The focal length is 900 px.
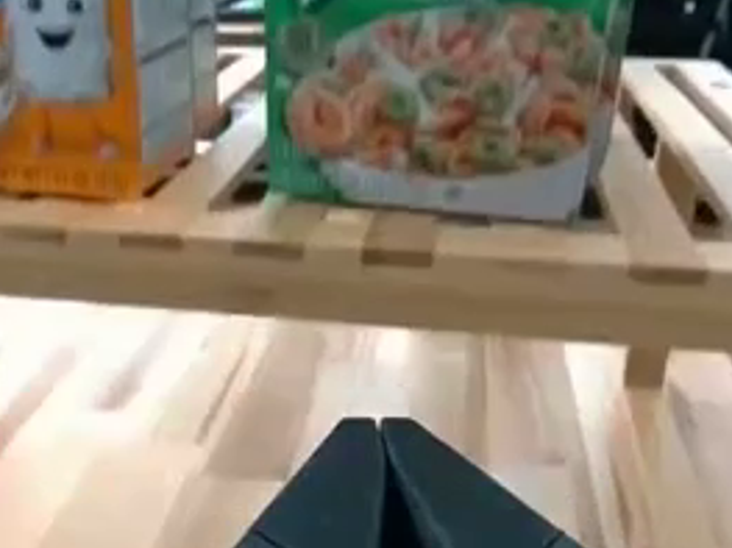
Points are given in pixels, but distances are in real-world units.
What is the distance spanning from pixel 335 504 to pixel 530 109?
0.436ft

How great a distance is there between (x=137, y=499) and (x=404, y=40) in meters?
0.258

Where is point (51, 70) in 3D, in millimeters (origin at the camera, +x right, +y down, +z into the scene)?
(-71, -46, 200)

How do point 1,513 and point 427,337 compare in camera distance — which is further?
point 427,337

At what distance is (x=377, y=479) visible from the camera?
8.6 cm

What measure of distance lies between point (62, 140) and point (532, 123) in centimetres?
10.6

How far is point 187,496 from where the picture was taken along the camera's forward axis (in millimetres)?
379

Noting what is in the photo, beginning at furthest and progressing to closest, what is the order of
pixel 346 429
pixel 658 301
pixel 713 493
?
pixel 713 493 → pixel 658 301 → pixel 346 429

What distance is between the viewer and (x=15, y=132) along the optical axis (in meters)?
0.207

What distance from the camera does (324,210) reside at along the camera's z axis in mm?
206

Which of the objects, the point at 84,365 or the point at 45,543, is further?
the point at 84,365

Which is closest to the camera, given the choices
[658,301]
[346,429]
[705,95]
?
[346,429]

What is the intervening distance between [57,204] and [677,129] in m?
0.187

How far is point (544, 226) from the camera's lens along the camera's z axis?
202mm

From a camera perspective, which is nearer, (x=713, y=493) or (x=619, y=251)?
(x=619, y=251)

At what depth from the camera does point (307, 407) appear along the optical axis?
0.451m

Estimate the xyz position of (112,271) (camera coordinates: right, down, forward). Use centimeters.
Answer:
(-5.6, -0.1, 19.5)

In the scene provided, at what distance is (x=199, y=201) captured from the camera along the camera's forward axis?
0.208 meters

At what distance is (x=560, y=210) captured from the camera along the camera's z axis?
0.659 feet

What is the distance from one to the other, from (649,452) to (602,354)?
0.094 metres

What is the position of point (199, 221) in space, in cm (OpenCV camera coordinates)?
(-3.7, -1.1, 19.6)

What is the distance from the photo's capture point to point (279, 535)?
0.072 meters

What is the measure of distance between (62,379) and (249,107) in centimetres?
23.2
